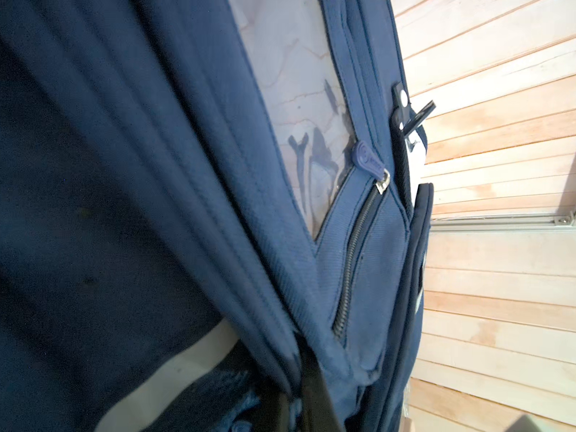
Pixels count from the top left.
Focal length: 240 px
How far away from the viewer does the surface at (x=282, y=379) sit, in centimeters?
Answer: 7.4 cm
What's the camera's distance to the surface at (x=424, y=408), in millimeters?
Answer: 627 mm
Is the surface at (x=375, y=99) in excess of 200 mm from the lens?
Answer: No
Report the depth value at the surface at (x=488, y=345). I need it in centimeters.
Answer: 61.7 cm
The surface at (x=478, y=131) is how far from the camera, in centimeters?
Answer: 51.2 cm
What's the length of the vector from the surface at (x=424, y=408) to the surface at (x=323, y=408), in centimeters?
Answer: 79.8 cm
